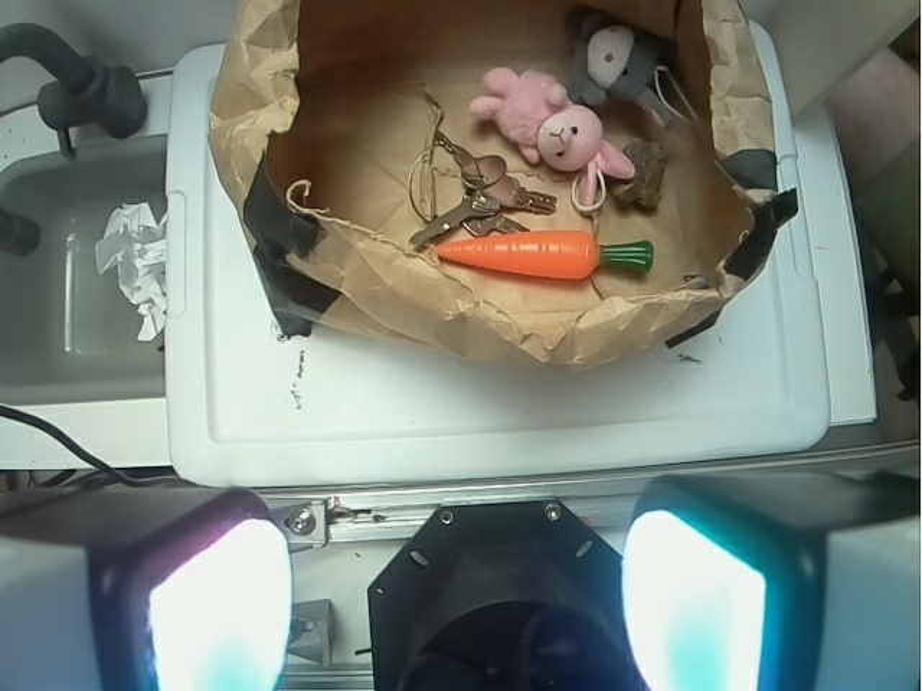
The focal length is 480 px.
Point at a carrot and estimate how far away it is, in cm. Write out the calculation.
Location: (526, 258)
Edges: (437, 254), (651, 254)
Size in pixels = 651 − 437 = 214 px
Physical size ≈ 12.8 cm
Distance from the camera = focal length × physical size ÷ size in pixels = 480 × 12.8 ÷ 214 = 28.7 cm
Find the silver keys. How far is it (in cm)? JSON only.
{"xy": [476, 206], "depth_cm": 29.6}
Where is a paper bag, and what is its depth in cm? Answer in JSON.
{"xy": [362, 275], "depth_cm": 18.0}
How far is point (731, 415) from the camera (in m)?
0.281
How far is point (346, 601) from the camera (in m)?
0.281
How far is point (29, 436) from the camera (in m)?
0.301
